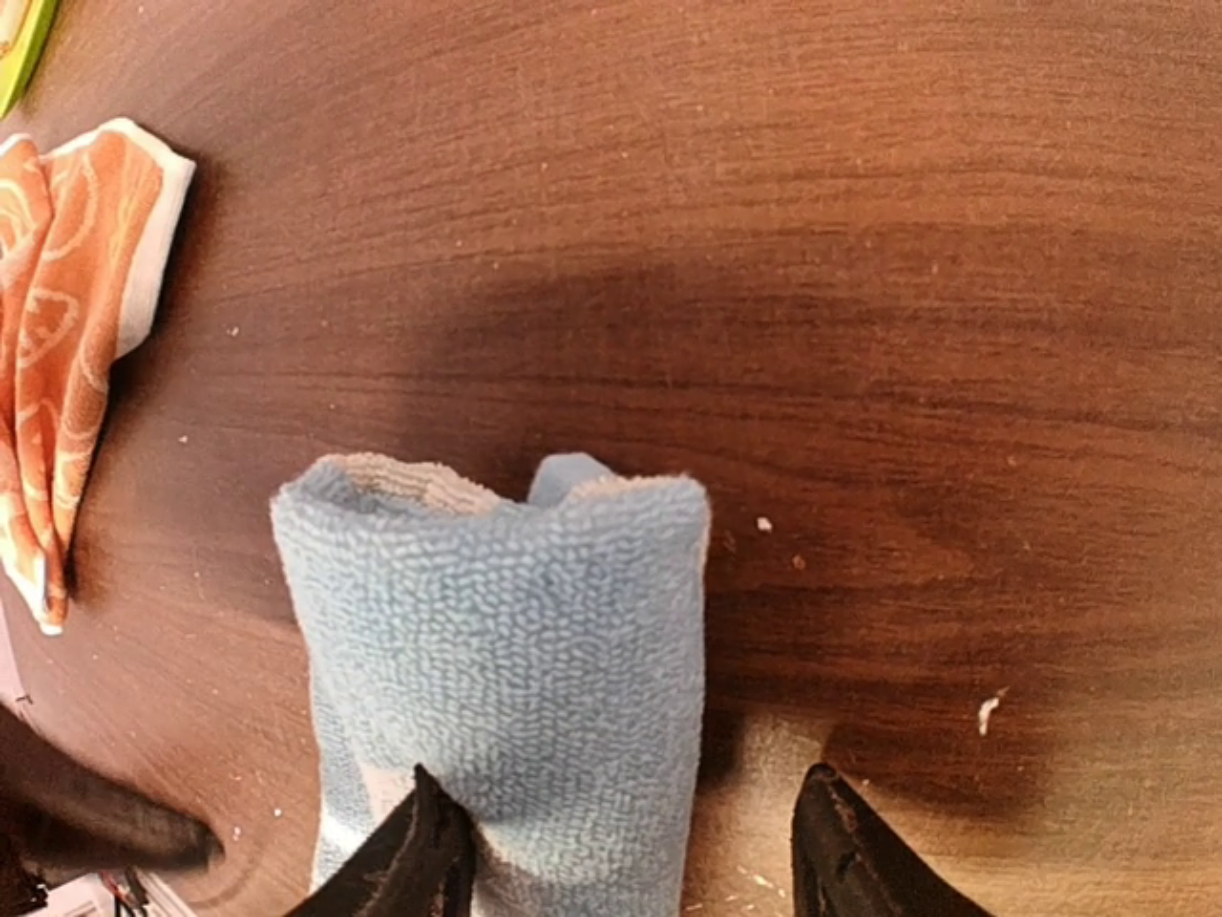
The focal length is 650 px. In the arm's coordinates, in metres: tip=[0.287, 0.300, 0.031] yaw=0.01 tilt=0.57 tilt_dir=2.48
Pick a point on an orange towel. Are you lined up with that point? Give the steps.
Orange towel: pixel (90, 209)
Where the gripper would land: (631, 801)
Offset right in the image ≈ -0.245 m
Offset up in the image ≈ 0.153 m
Image right, in the arm's axes = (cos(yaw), sin(yaw)) = (cos(0.01), sin(0.01)) = (1.000, 0.010)
Image up, in the arm's axes = (-sin(yaw), cos(yaw)) = (-0.010, 1.000)
Move = offset right * image right + offset up * image up = -0.245 * (1.000, 0.010) + 0.153 * (-0.010, 1.000) = (-0.247, 0.151) m
Target = tip + move = (0.287, 0.300) + (-0.247, 0.151) = (0.040, 0.451) m
Length of the move = sqrt((-0.247)^2 + 0.151^2) = 0.289 m
Lined up (within 0.02 m)? 0.289 >= 0.02, so no
